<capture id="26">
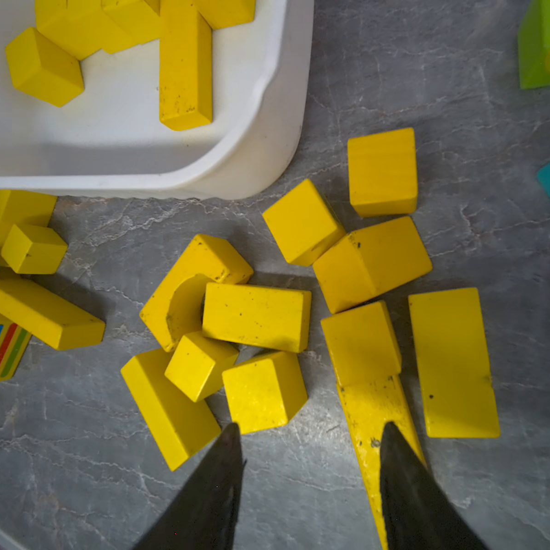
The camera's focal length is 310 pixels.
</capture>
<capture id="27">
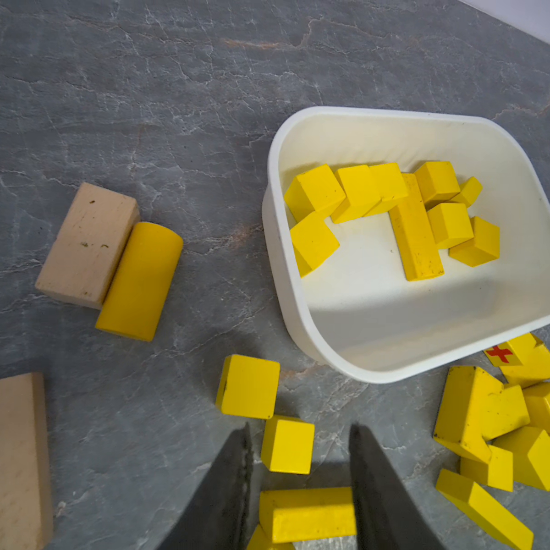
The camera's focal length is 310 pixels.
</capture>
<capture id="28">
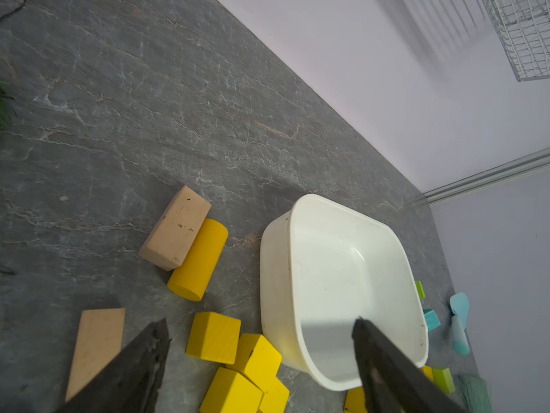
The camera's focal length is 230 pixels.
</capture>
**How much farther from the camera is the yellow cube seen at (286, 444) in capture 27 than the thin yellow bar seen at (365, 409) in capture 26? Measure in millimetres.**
29 mm.

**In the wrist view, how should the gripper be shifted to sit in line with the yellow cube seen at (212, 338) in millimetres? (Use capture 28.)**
Left by 31 mm and down by 74 mm.

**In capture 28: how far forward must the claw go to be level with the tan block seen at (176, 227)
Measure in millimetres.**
94 mm.

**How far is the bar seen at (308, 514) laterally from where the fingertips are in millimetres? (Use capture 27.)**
Right by 7 mm.

